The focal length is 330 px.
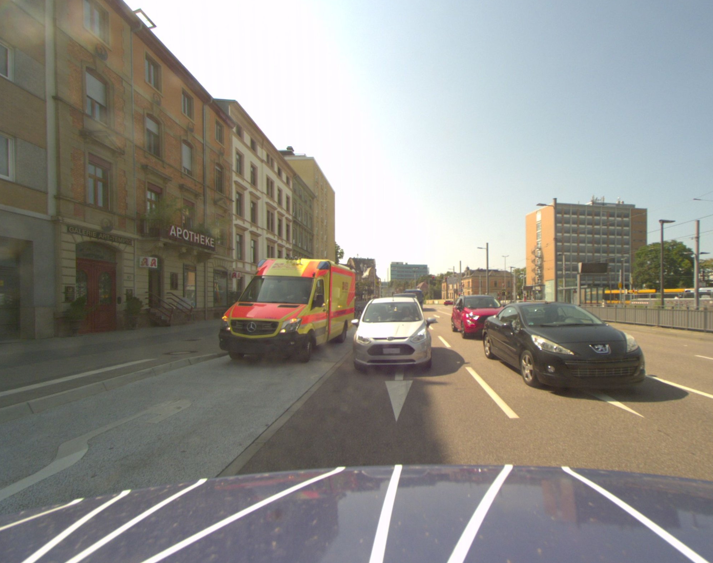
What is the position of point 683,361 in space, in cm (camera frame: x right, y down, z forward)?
(809, 195, 691)

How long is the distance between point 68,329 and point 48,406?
11.8m

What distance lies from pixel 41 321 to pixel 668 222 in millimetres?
25044

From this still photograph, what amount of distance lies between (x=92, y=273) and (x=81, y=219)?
7.55 ft

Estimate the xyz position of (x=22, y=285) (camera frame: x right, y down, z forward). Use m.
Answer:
(-11.85, 0.22, 13.53)

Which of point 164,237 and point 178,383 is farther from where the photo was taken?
point 164,237

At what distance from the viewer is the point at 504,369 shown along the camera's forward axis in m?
6.85

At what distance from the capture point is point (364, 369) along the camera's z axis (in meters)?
6.47

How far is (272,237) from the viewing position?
3458 centimetres

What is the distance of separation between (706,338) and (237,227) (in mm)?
28798

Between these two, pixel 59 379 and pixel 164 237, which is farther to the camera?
pixel 164 237

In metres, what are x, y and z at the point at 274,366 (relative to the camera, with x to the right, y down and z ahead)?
(-1.92, 2.10, 8.15)

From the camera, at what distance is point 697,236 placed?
2088cm

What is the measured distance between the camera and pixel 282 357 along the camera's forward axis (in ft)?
23.7

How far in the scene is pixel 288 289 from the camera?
383 inches

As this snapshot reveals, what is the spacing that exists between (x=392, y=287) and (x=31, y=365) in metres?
66.4

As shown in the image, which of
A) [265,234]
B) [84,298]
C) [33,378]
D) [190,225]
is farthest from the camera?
[265,234]

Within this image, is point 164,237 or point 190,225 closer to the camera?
point 164,237

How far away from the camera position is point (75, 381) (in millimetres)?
6449

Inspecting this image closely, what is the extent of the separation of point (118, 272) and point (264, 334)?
1323cm

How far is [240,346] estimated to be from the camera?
728cm

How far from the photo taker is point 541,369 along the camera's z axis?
4.57 m

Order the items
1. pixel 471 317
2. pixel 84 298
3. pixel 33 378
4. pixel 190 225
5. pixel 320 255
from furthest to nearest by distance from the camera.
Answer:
pixel 320 255 > pixel 190 225 > pixel 84 298 > pixel 471 317 > pixel 33 378
